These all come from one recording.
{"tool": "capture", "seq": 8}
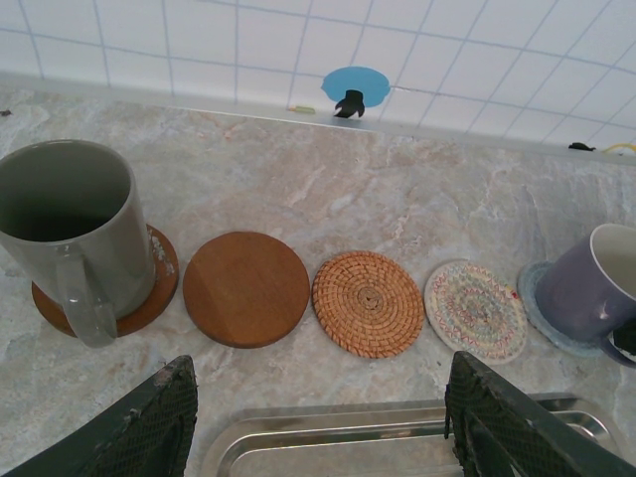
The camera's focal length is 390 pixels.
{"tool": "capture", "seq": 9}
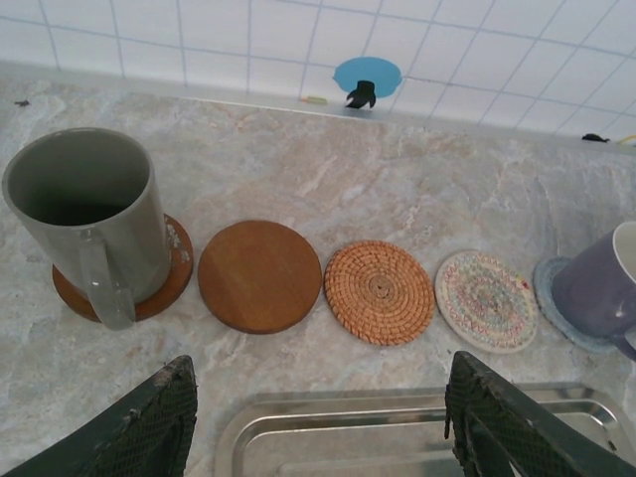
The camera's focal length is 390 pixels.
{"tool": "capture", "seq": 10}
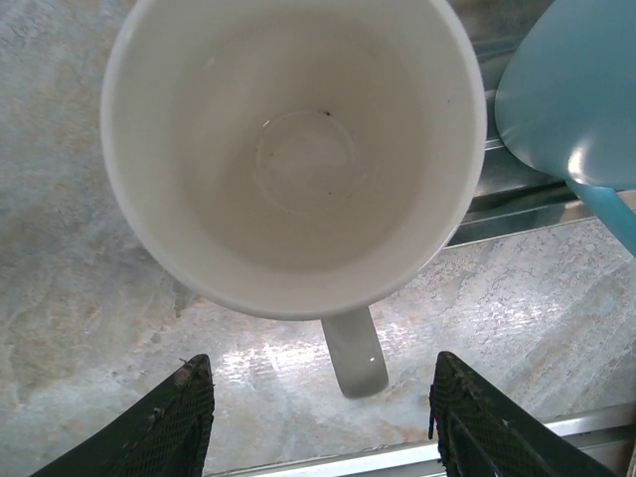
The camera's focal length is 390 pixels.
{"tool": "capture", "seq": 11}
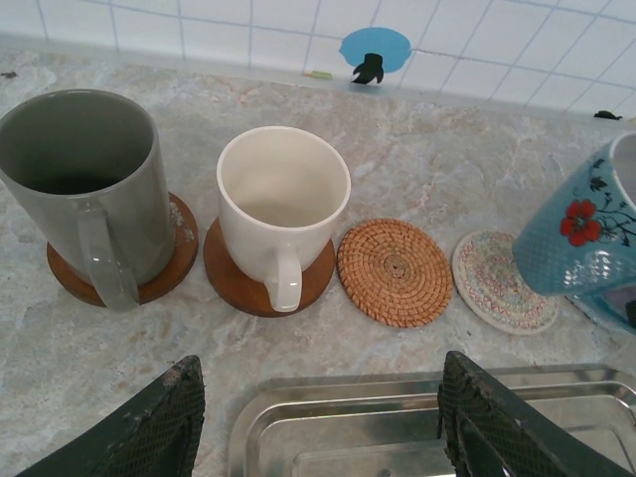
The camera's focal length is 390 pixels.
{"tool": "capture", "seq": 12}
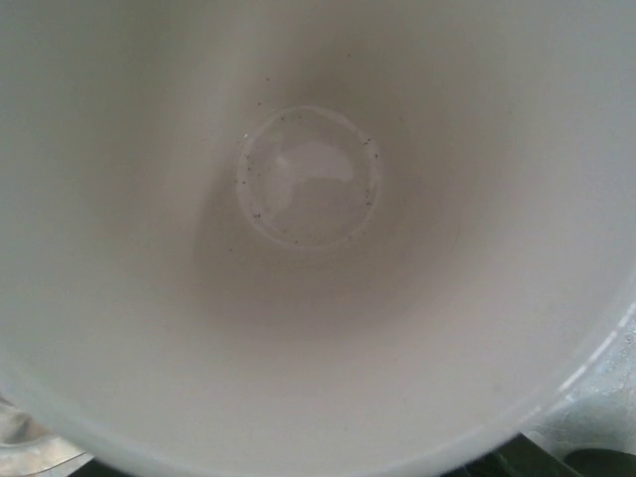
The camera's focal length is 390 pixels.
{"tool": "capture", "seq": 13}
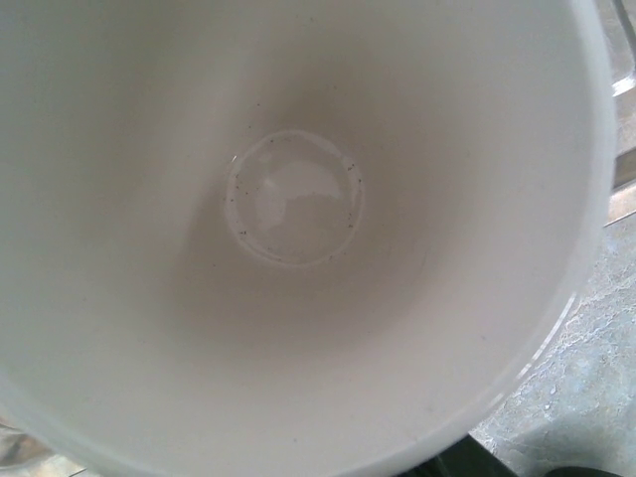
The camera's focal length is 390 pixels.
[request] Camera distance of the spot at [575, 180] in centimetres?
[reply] 5.2 cm.
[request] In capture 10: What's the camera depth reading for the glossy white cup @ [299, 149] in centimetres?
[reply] 16.8 cm.
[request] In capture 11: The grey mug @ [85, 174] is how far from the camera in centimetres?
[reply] 26.1 cm.
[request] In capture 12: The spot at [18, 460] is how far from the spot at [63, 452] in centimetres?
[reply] 1.8 cm.
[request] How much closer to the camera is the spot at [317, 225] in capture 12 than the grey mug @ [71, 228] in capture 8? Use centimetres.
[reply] 15.1 cm.
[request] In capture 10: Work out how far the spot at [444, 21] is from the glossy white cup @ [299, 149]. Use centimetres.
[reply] 9.6 cm.
